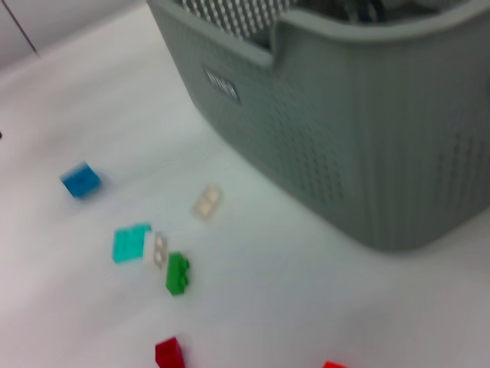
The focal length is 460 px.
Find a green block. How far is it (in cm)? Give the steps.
Pixel: (178, 281)
Edge pixels: (176, 295), (179, 252)
Apparent size = sqrt((179 - 176)**2 + (295 - 252)**2) = 43 px
Actual size ~ 3.5 cm
Depth = focal length * actual size / apparent size = 460 * 3.5 / 43 = 37.4 cm
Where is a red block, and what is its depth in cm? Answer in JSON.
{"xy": [167, 350], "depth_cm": 32.6}
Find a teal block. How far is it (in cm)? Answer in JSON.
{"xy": [128, 248], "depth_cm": 41.3}
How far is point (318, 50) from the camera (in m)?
0.237
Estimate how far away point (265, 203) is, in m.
0.418
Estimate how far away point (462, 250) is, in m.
0.333
